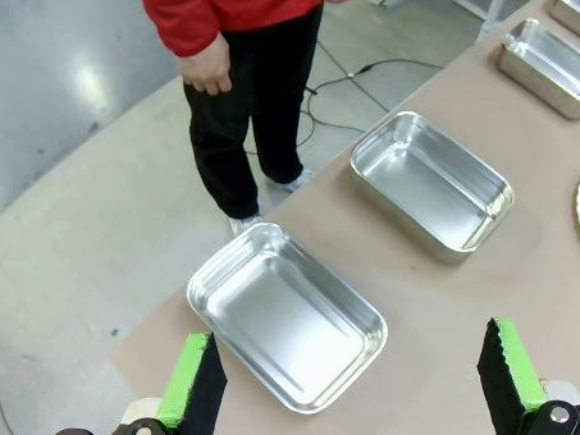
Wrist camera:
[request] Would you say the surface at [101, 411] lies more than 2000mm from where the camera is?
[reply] No.
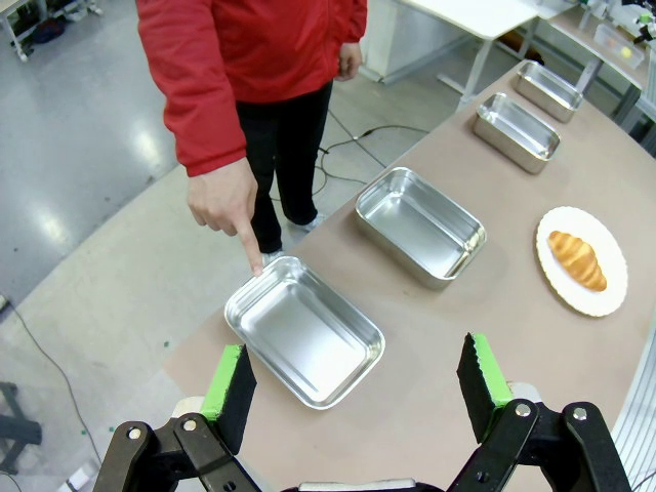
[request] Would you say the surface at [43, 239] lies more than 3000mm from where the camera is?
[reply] No.
